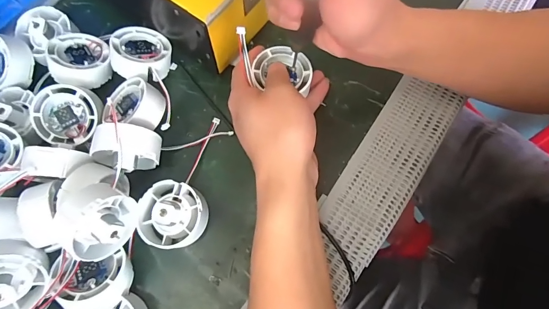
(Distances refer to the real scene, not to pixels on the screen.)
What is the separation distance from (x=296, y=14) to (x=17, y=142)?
0.823ft

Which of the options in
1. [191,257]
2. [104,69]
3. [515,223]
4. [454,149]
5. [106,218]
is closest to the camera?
[106,218]

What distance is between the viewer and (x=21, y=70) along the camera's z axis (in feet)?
1.05

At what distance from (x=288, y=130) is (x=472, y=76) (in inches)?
6.22

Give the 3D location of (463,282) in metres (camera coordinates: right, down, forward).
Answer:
(0.230, 0.155, 0.408)

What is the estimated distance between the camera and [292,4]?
213 mm

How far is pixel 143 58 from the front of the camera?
31.0cm

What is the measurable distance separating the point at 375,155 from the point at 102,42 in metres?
0.29

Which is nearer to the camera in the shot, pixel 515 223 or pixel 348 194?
pixel 348 194

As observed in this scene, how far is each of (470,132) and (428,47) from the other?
27.7cm

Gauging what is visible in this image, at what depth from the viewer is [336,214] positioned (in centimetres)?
28.7

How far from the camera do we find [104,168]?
0.913 feet

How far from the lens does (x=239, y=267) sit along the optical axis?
0.918ft

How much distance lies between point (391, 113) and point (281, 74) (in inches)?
4.51

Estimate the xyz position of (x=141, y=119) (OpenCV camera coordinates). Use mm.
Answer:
(-113, -29, 285)

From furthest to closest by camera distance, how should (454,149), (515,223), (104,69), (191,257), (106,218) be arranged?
(454,149) → (515,223) → (104,69) → (191,257) → (106,218)

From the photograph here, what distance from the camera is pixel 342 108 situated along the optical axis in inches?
12.74

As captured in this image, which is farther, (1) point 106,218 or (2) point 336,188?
(2) point 336,188

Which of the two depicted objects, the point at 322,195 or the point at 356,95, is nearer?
the point at 322,195

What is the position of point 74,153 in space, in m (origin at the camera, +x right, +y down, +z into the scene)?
(-0.163, -0.001, 0.273)

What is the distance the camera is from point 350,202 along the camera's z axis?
0.29 metres

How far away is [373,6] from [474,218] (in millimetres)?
356

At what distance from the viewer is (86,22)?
1.223ft
